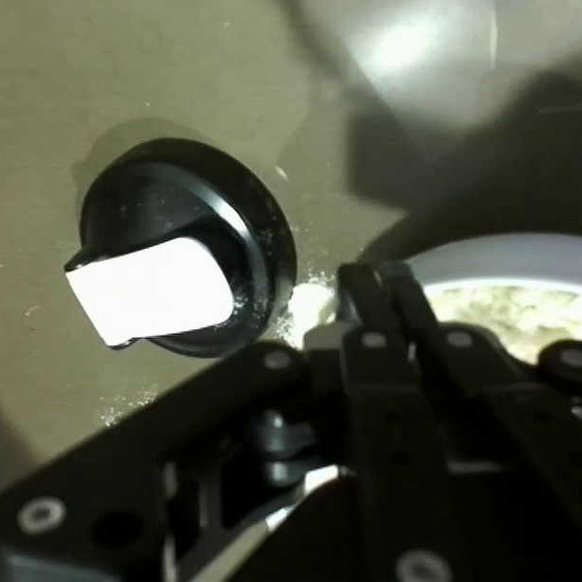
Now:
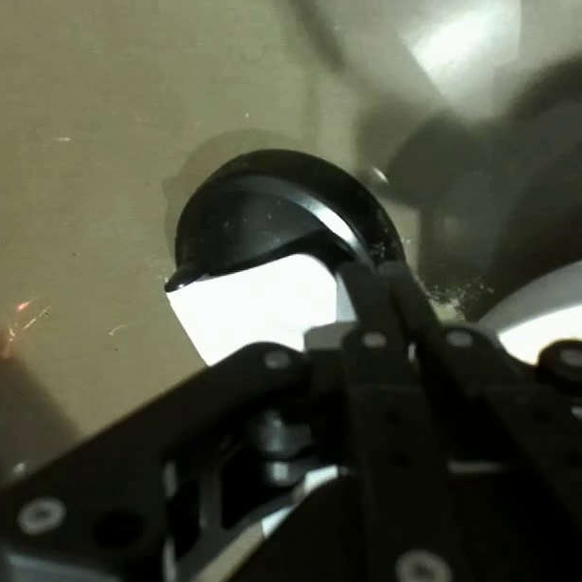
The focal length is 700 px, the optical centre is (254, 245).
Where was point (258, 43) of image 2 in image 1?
[157, 36]
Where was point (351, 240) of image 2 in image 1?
[239, 227]
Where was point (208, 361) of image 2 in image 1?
[106, 339]
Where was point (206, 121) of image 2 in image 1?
[112, 109]
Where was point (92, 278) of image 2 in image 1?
[8, 259]
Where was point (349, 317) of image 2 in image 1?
moved
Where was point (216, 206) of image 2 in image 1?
[116, 191]
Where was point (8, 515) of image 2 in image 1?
on the gripper
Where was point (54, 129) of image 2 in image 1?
out of view
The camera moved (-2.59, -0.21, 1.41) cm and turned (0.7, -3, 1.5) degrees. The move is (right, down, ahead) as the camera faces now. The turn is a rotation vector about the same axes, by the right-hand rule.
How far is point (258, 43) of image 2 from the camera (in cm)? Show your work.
Match in image 1: (157, 36)
Lens distortion: small
Corrected for the turn = (157, 36) rotated by (-0.7, 3, -1.5) degrees = (189, 49)
Disparity in x = 189 − 258 = -69 px
Pixels from centre = 189 − 254 = -65 px
Depth = (focal length × move right − pixels from centre × move ahead) / disparity = (700 × (-2.59) − (-65) × 1.41) / (-69) = (-1813 − (-91.65)) / (-69) = -1721.35 / (-69) = 24.9 cm
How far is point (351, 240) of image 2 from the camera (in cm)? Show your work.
Match in image 1: (239, 227)
Lens distortion: small
Corrected for the turn = (239, 227) rotated by (-0.7, 3, -1.5) degrees = (275, 235)
Disparity in x = 275 − 351 = -76 px
Pixels from centre = 275 − 254 = 21 px
Depth = (focal length × move right − pixels from centre × move ahead) / disparity = (700 × (-2.59) − 21 × 1.41) / (-76) = (-1813 − 29.61) / (-76) = -1842.61 / (-76) = 24.2 cm
